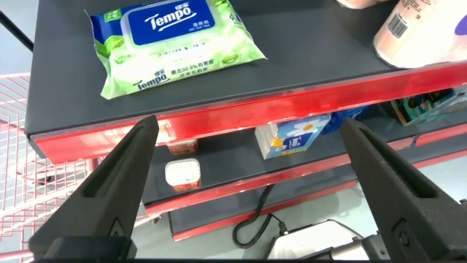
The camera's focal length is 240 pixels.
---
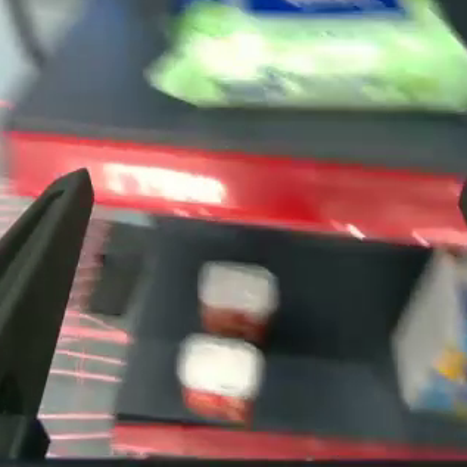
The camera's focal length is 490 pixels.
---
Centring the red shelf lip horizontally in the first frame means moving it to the right.
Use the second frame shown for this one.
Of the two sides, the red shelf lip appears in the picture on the right.
